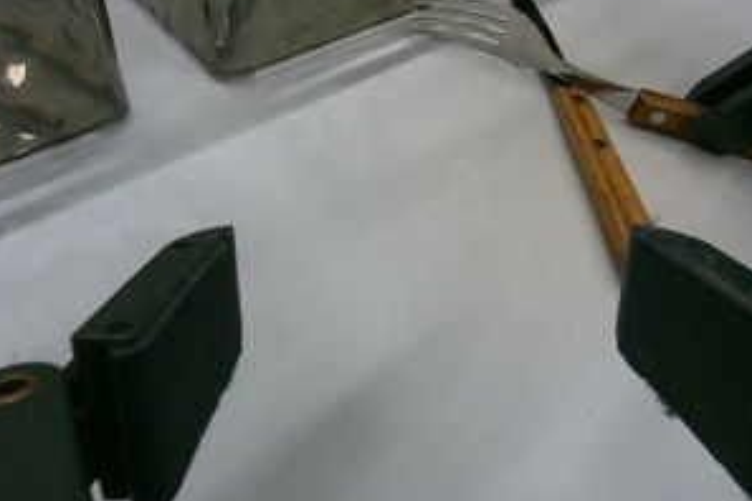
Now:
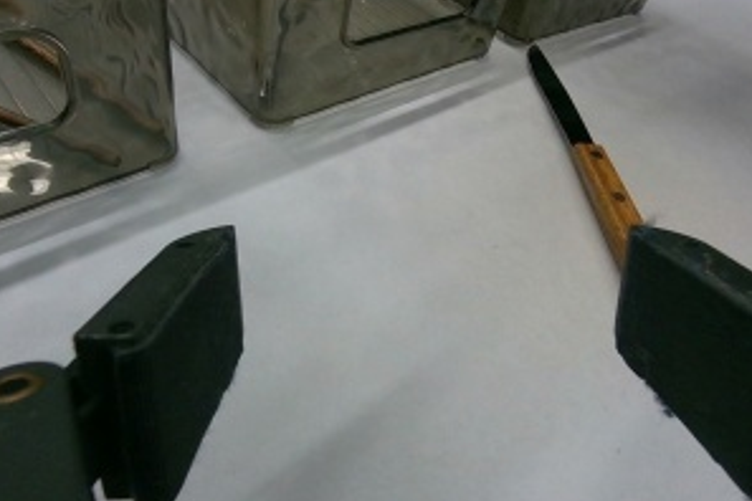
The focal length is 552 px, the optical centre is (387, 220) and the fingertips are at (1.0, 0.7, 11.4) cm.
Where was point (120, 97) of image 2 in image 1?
[57, 51]
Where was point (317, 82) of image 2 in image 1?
[278, 29]
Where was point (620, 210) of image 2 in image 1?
[601, 158]
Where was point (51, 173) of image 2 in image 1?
out of view
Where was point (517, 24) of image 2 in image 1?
out of view
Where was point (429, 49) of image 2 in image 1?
out of view
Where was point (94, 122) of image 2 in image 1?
[30, 80]
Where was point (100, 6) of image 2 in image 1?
out of view
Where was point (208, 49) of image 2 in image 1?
out of view
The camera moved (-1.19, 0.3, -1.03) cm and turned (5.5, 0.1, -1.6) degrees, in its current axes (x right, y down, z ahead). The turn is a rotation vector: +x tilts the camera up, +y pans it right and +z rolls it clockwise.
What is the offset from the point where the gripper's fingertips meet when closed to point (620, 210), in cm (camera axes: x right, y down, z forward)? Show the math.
Match in image 1: (601, 158)
Lens distortion: small
Corrected for the turn = (601, 158) rotated by (-5.5, -0.1, 1.6) degrees = (600, 217)
Shift in x = 600 - 620 = -20 px
Pixels from centre = 600 - 387 = 213 px
Depth = (focal length · move right - pixels from centre · move ahead) / shift = (552 · (-1.19) - 213 · (-1.03)) / (-20) = (-656.88 - (-219.39)) / (-20) = -437.49 / (-20) = 21.9 cm
Right of the camera = (x - centre x) · depth / focal length = (620 - 387) · 21.9 / 552 = 9.2 cm
Down from the camera = (y - centre y) · depth / focal length = (210 - 220) · 21.9 / 552 = -0.4 cm
Offset = (right, down, depth) - fingertips = (9.2, -0.4, 21.9) - (1.0, 0.7, 11.4) = (8.2, -1.1, 10.5) cm
Is that point where the fingertips would close? no
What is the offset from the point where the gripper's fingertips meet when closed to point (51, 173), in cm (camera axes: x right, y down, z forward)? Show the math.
Match in image 1: out of view, so can't triangulate
Depth by eye ≈ 17.1 cm
Right of the camera = (x - centre x) · depth / focal length = (51 - 387) · 17.1 / 552 = -10.4 cm
Down from the camera = (y - centre y) · depth / focal length = (173 - 220) · 17.1 / 552 = -1.5 cm
Offset = (right, down, depth) - fingertips = (-10.4, -1.5, 17.1) - (1.0, 0.7, 11.4) = (-11.4, -2.2, 5.7) cm
Is that point where the fingertips would close? no
